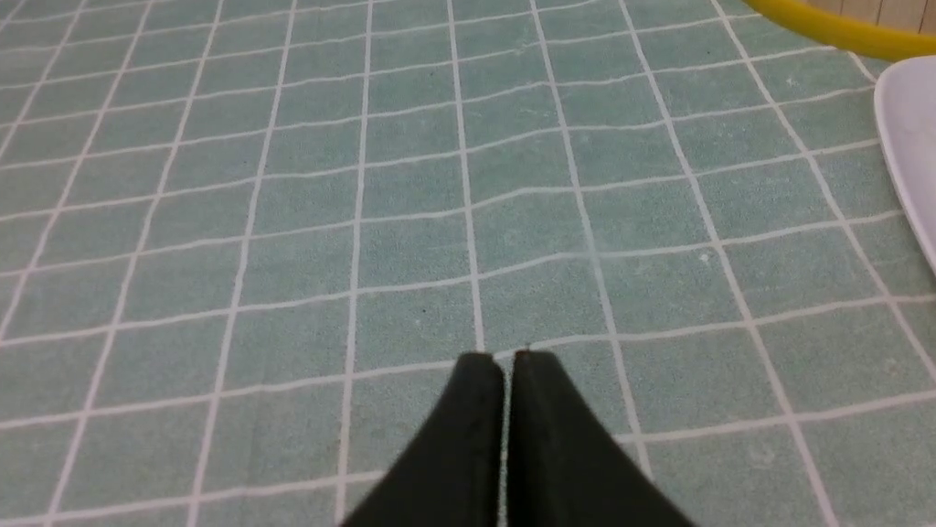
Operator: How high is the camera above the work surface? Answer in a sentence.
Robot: It's 23.2 centimeters up.
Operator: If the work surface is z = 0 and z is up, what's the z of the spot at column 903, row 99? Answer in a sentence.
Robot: It's 2.0 centimeters up.
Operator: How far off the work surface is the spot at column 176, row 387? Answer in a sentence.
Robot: Its height is 0.0 centimeters.
